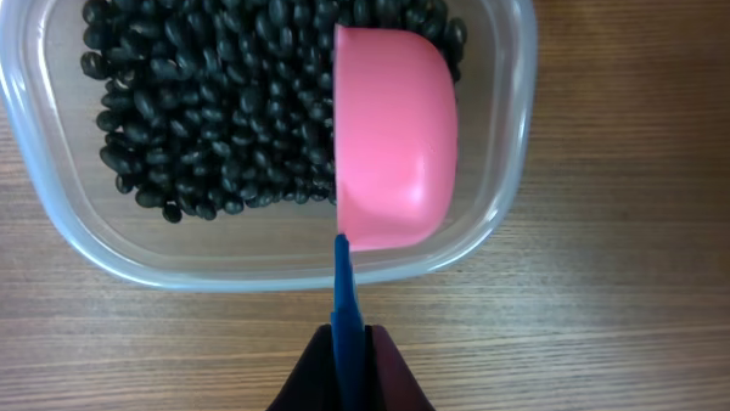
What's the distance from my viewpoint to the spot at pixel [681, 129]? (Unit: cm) Approximately 21.5 centimeters.
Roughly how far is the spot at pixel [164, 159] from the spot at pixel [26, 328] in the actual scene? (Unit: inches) Approximately 6.7 inches.
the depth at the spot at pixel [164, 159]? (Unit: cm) Approximately 15.2 centimeters.
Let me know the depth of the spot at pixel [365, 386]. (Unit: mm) Approximately 74 millimeters.
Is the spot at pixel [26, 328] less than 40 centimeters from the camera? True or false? True.
